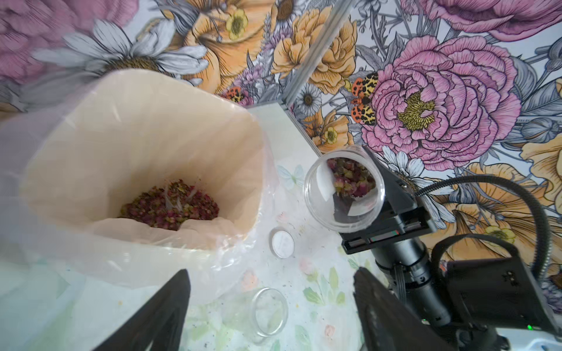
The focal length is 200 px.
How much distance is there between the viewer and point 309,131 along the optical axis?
33.89 inches

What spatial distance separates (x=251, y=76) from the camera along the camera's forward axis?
2.106 ft

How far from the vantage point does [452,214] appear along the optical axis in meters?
0.59

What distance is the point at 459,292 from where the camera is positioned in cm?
21.0

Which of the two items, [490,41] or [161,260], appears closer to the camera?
[161,260]

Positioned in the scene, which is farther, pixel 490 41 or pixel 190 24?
pixel 490 41

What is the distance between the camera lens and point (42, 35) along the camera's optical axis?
290mm

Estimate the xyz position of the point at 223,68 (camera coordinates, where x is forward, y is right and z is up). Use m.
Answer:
(0.549, -0.143, 0.263)

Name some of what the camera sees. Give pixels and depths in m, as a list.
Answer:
- bin (142, 101): 0.274 m

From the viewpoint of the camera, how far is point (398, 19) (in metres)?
0.54

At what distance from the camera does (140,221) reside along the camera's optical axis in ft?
1.23

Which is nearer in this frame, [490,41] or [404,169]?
[490,41]

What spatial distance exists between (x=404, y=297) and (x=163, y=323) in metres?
0.26

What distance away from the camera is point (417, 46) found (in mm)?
526

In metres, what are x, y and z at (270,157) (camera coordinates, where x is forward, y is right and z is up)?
(0.295, -0.007, 0.018)

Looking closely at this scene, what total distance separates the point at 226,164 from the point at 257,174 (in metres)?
0.12

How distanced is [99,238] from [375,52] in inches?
28.97

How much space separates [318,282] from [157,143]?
475mm
